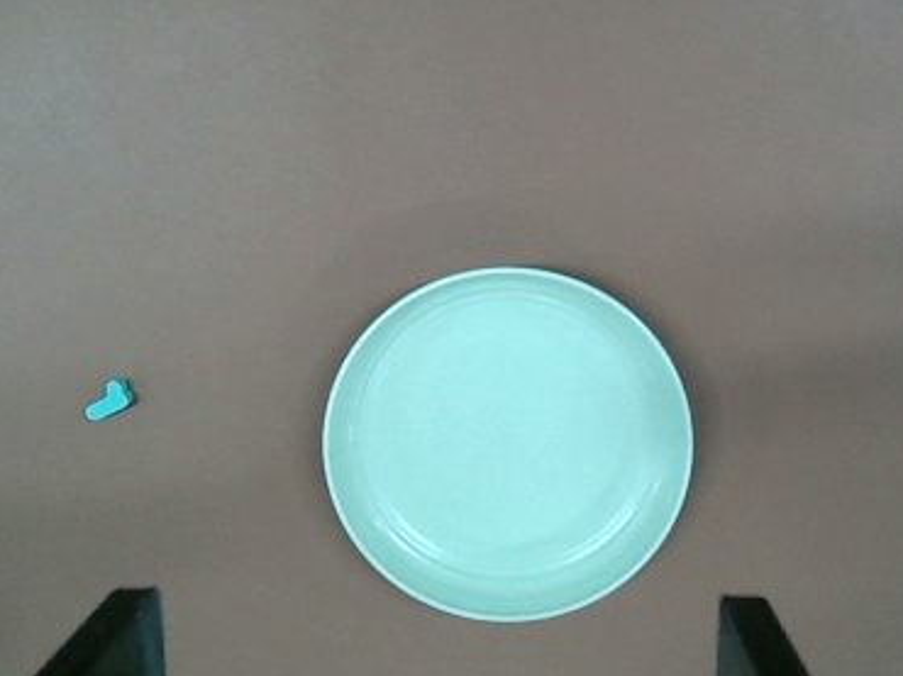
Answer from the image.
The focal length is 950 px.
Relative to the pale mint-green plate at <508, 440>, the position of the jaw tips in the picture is lower.
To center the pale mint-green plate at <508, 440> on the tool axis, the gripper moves 1.3 centimeters right and 7.6 centimeters down.
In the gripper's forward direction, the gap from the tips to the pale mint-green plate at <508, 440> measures 35.7 centimeters.
